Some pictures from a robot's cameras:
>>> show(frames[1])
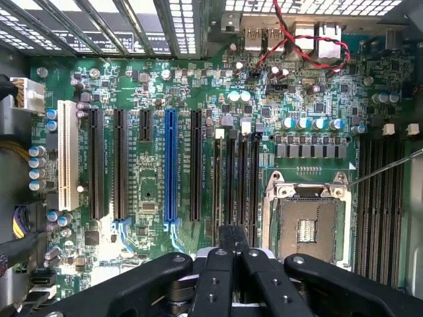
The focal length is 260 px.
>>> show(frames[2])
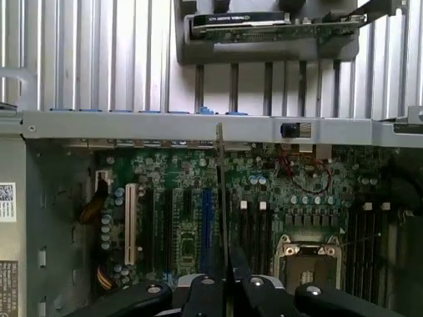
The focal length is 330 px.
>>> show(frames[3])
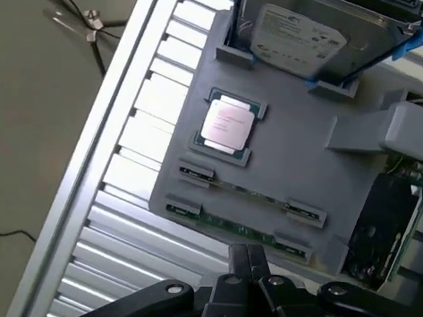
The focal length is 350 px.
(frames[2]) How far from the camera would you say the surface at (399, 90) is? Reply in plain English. That's 39.9cm.
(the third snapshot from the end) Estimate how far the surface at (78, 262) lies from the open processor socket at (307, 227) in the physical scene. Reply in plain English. Roughly 19.9cm.
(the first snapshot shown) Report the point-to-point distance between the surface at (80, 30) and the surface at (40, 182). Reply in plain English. roughly 12.3cm
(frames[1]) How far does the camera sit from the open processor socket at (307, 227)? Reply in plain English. Roughly 22.3cm.
